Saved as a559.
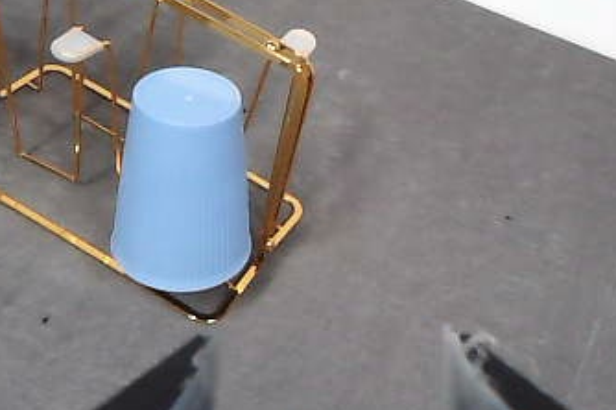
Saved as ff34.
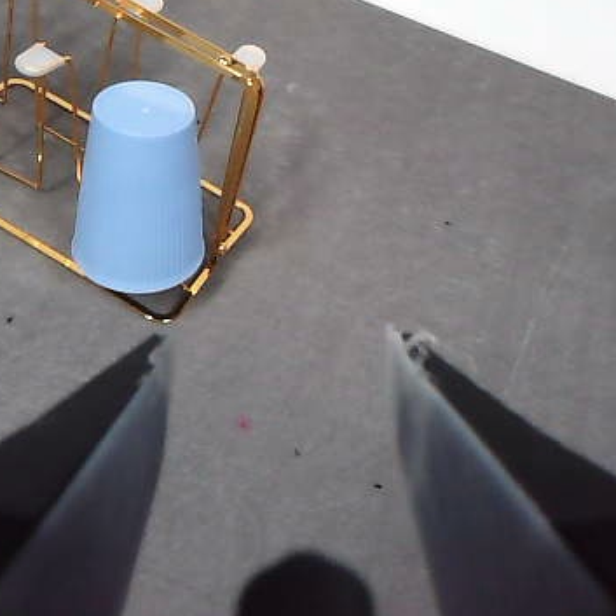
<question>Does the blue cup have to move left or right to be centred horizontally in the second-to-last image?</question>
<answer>Right</answer>
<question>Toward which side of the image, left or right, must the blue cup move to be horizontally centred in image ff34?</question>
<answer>Right</answer>
